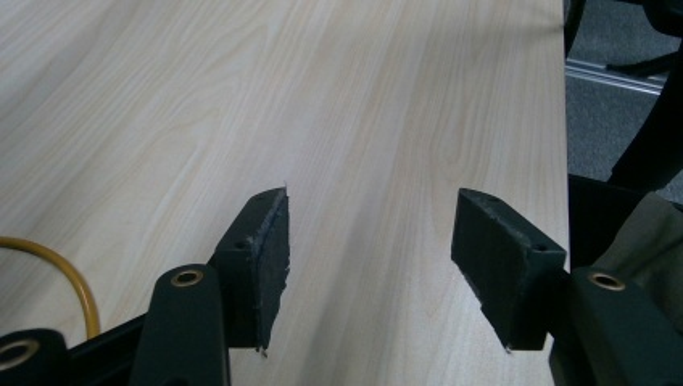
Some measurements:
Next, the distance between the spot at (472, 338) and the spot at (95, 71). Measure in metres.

0.310 m

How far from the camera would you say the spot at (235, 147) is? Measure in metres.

0.225 m

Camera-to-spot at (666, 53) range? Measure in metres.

1.253 m

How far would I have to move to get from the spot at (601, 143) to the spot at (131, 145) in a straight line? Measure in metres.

1.250 m

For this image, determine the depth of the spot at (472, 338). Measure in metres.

0.169 m

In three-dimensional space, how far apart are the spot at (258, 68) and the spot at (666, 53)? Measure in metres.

1.632 m

